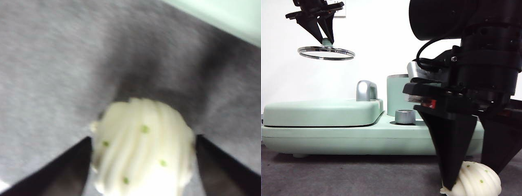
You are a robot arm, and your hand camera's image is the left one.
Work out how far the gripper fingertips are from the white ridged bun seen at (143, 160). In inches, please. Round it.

1 in

